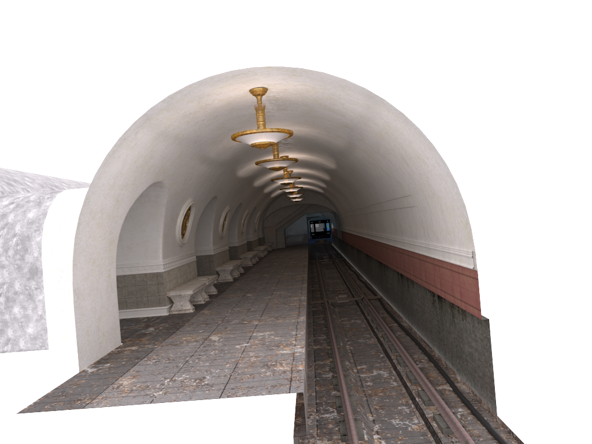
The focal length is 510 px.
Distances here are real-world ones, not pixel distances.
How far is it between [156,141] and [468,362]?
6154 mm

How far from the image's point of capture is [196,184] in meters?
12.8

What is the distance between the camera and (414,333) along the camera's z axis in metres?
12.1

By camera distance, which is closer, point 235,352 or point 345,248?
point 235,352

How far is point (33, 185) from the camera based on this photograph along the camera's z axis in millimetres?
13029

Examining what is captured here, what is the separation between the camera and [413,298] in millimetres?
12338

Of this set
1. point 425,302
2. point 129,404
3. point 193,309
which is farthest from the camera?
point 193,309

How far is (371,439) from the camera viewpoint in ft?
22.1

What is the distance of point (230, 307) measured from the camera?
11830 millimetres

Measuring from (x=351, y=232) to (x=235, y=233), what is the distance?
7.20 m

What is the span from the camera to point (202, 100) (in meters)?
8.03

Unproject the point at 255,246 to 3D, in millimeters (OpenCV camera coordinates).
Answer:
(-2434, 1488, 31057)

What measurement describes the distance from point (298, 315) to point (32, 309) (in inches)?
187

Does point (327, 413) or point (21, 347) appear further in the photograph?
point (21, 347)

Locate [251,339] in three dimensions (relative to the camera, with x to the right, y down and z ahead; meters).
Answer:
(-0.72, 1.90, 8.33)

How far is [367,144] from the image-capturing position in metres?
10.4

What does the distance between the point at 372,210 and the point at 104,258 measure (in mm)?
10381

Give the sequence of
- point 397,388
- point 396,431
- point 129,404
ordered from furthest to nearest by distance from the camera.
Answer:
point 397,388 → point 396,431 → point 129,404

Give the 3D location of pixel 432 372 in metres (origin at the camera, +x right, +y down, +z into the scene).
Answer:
(2.42, 2.67, 9.08)

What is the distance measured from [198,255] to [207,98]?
10128mm

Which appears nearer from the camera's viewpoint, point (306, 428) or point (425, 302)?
point (306, 428)

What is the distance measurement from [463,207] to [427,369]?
3.59 meters

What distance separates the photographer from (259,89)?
812 centimetres
